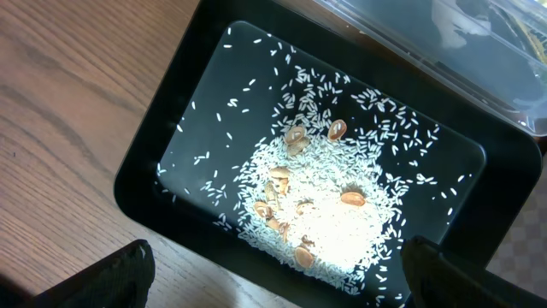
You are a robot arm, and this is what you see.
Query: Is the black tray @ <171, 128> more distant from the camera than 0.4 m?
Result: no
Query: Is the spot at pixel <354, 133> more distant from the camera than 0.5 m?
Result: no
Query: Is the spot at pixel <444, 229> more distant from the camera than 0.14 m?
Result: yes
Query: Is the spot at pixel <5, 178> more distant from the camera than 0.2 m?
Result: yes
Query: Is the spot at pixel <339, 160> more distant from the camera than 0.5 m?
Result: no
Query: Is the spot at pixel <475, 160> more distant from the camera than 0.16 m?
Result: yes
